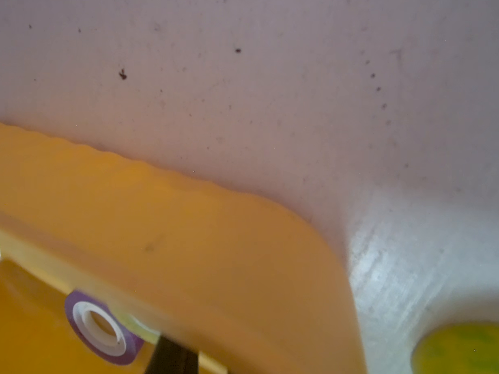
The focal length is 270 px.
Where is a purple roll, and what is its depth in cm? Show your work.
Pixel: (116, 347)
Opposite edges: (67, 297), (133, 360)
Size in the image = sqrt((133 - 67)^2 + (360 - 297)^2) = 91 px
True size: about 5.4 cm
Distance from the camera = focal length * true size / size in the image = 270 * 5.4 / 91 = 16.0 cm
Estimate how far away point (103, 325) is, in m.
0.17
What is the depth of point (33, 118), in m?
0.14
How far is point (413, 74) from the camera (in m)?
0.08
